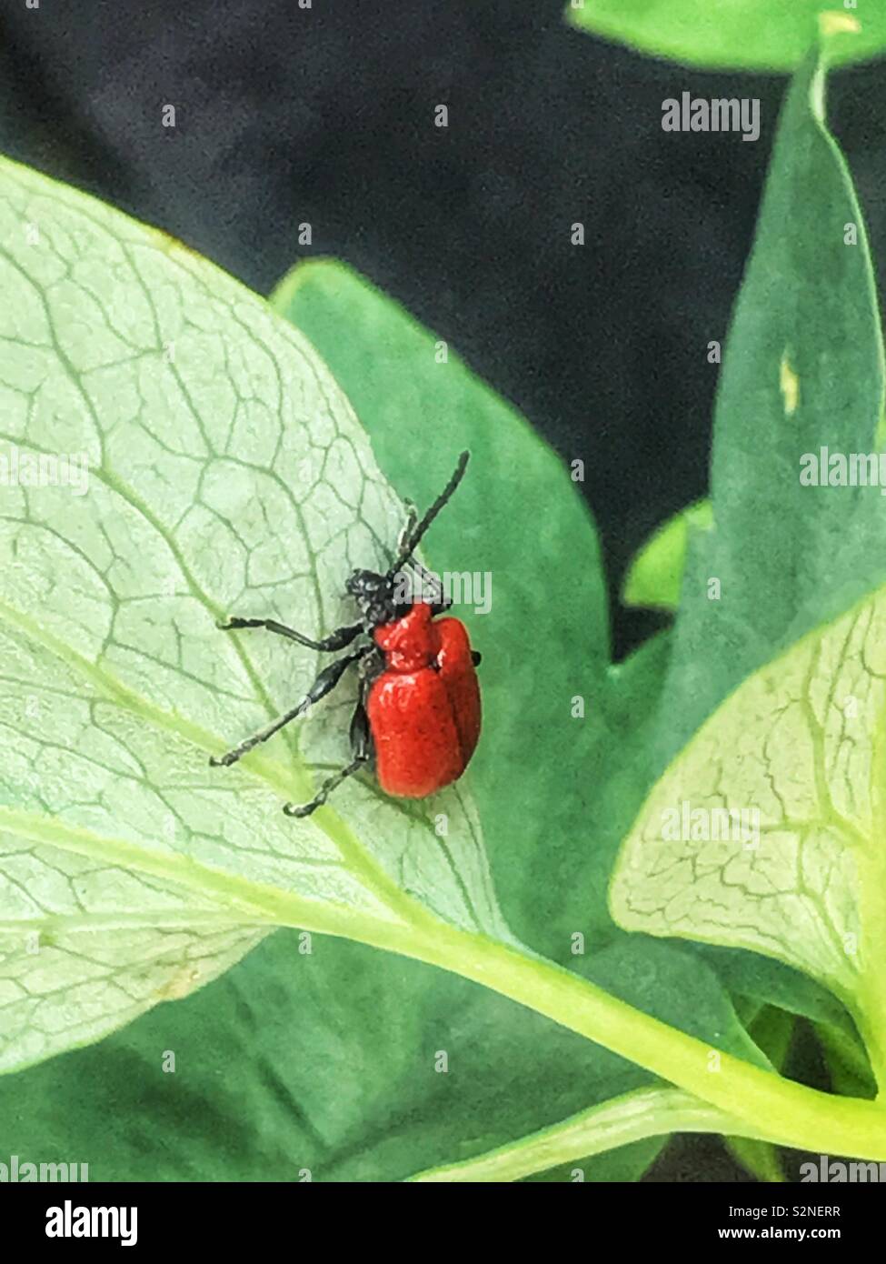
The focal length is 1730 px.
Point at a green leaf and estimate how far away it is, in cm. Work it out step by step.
Position in the image: (520, 573)
Opposite edges: (343, 265), (601, 901)
Apparent span = √((601 - 343)² + (901 - 265)²) = 686 px
Real span ≈ 2.4 cm
Depth = focal length × real span / apparent span = 1730 × 2.4 / 686 = 6.1 cm
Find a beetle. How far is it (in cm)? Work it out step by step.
Position in the image: (392, 677)
Opposite edges: (382, 789), (462, 453)
Apparent span = √((462 - 382)² + (789 - 453)²) = 345 px
Real span ≈ 1.1 cm
Depth = focal length × real span / apparent span = 1730 × 1.1 / 345 = 5.5 cm
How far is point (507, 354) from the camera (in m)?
0.06
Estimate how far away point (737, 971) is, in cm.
6.0
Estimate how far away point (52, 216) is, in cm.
5.0
